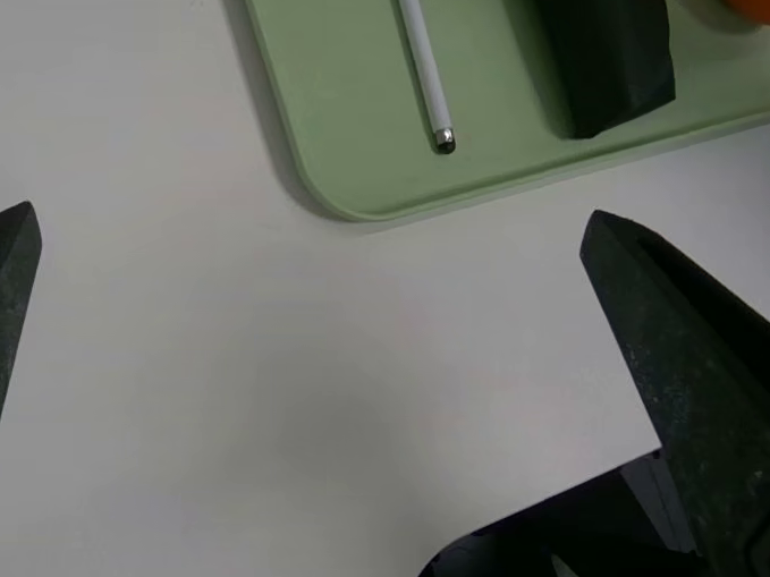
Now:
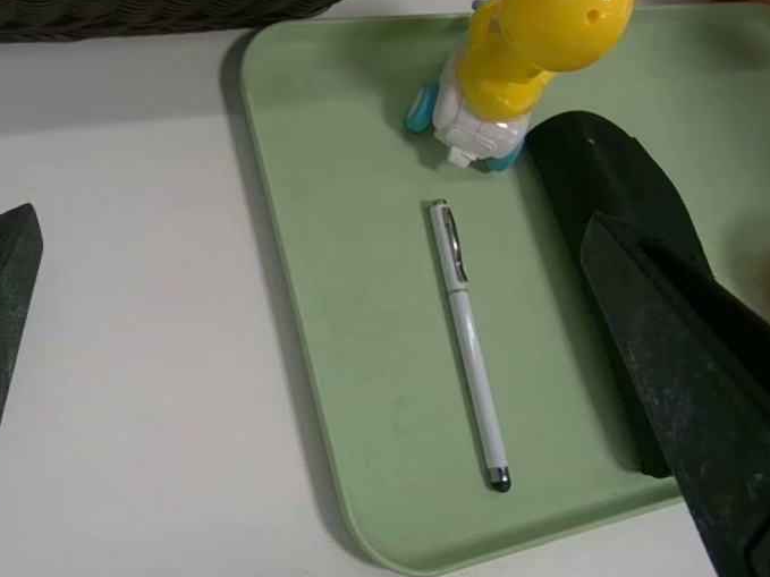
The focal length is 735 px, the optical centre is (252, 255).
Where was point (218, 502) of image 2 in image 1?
[180, 164]
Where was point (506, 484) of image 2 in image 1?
[451, 145]
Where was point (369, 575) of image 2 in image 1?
[329, 227]
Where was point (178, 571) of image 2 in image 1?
[147, 225]
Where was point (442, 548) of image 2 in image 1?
[394, 202]
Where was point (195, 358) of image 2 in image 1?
[147, 32]
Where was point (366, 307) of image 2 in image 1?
out of view
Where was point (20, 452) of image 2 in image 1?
out of view
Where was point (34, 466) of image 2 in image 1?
out of view
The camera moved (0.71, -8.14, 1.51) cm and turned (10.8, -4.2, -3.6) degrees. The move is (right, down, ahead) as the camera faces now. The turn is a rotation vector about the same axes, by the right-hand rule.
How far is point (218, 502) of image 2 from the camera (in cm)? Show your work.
Same point in image 1: (180, 164)
Lens distortion: small
Corrected for the turn = (180, 164) rotated by (-10.8, 4.2, 3.6) degrees = (236, 301)
Shift in y = 301 − 502 = -201 px
Pixels from centre = 301 − 255 = 46 px
Depth = (focal length × move down − pixels from centre × move ahead) / shift = (735 × (-8.14) − 46 × 1.51) / (-201) = (-5982.9 − 69.46) / (-201) = -6052.36 / (-201) = 30.1 cm
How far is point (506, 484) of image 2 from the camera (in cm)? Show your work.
Same point in image 1: (451, 145)
Lens distortion: small
Corrected for the turn = (451, 145) rotated by (-10.8, 4.2, 3.6) degrees = (510, 298)
Shift in y = 298 − 484 = -186 px
Pixels from centre = 298 − 255 = 43 px
Depth = (focal length × move down − pixels from centre × move ahead) / shift = (735 × (-8.14) − 43 × 1.51) / (-186) = (-5982.9 − 64.93) / (-186) = -6047.83 / (-186) = 32.5 cm
